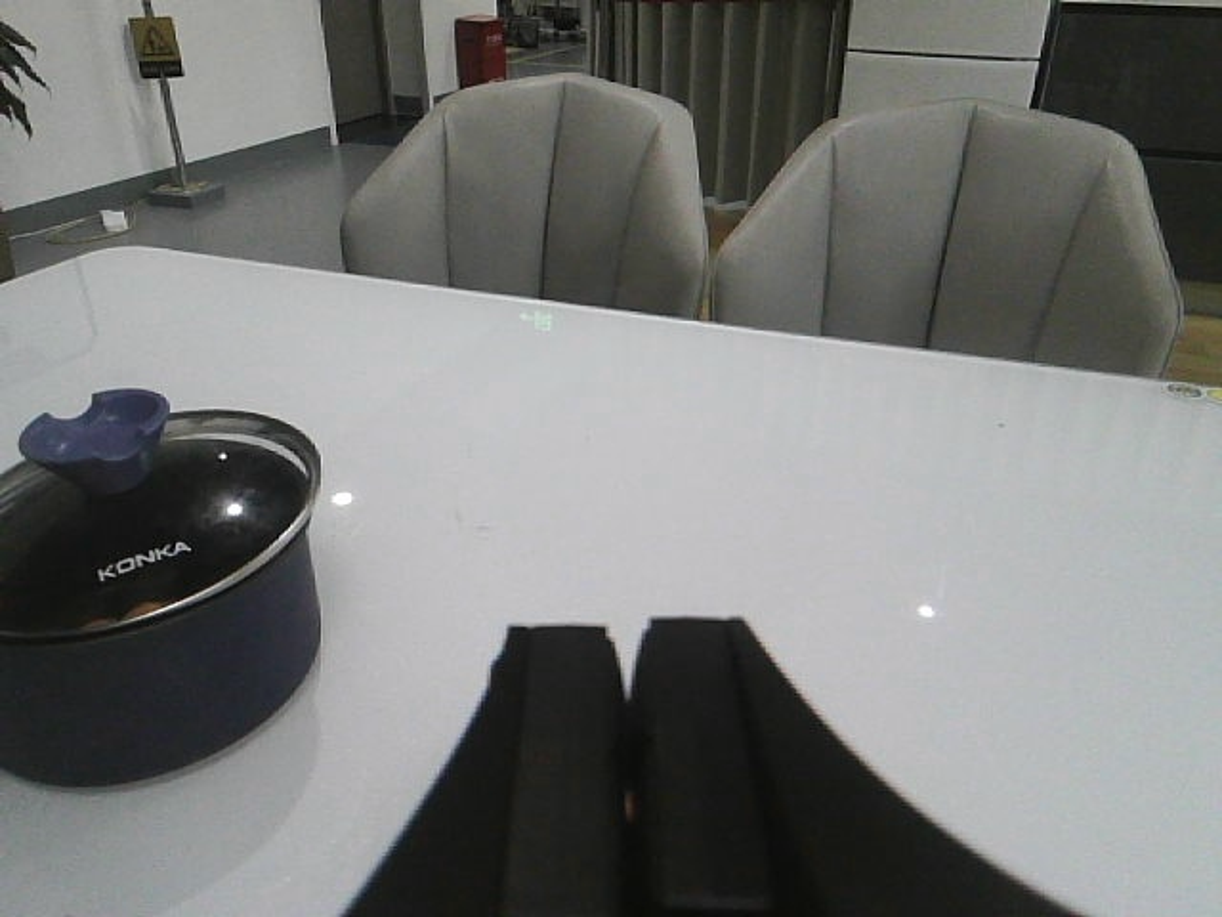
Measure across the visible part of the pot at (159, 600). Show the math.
Physical span ≈ 16.5 cm
Edges: (160, 396), (160, 772)
Span in pixels = 772 − 396 = 376 px
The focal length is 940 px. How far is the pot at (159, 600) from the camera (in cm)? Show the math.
Distance from the camera = focal length × physical span ÷ span in pixels = 940 × 16.5 ÷ 376 = 41.2 cm
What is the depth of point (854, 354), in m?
0.831
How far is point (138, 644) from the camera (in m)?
0.373
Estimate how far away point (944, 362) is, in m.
0.817
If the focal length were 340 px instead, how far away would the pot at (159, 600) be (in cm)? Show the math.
Distance from the camera = focal length × physical span ÷ span in pixels = 340 × 16.5 ÷ 376 = 14.9 cm
